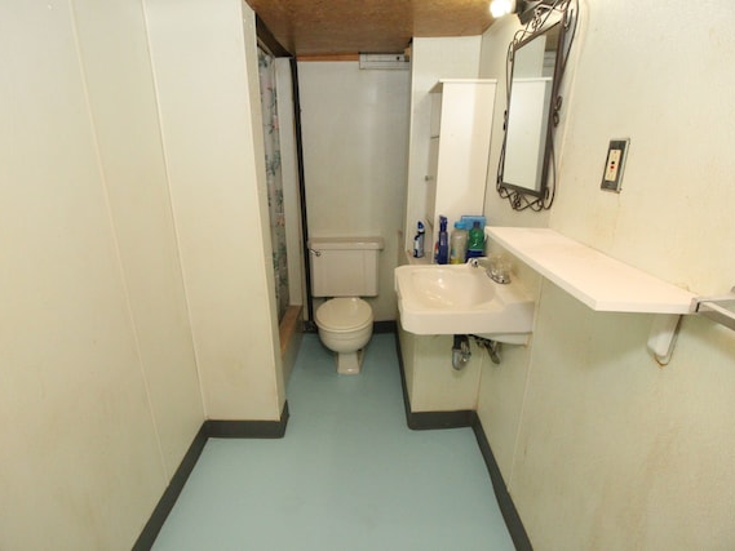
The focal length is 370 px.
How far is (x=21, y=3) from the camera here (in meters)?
0.91

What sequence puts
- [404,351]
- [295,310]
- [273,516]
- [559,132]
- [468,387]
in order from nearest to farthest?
[559,132]
[273,516]
[468,387]
[404,351]
[295,310]

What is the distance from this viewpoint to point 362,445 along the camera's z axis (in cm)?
200

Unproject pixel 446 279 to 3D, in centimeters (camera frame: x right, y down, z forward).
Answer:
(37, 2, 179)

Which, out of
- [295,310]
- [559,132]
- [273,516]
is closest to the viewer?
[559,132]

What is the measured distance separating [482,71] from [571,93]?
100cm

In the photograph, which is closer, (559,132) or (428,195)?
(559,132)

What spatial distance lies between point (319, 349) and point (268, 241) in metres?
1.34

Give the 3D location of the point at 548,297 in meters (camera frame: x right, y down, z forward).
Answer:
(0.62, 0.08, 1.30)

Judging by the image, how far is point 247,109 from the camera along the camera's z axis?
60.0 inches

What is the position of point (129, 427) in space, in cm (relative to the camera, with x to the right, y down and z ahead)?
(-87, 56, 134)

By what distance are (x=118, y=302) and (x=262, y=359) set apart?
30.7 inches

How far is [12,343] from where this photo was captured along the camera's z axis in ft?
2.88

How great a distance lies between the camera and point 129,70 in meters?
1.34

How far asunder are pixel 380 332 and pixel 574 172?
2192 mm

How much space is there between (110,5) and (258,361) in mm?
1542

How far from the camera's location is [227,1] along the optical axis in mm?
1423

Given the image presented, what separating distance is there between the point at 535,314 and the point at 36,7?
1.76 metres

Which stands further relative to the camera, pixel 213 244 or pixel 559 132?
pixel 213 244

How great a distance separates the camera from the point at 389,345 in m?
2.97

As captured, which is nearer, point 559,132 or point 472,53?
point 559,132

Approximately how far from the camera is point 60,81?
1027 millimetres

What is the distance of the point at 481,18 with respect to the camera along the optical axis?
1.76 meters
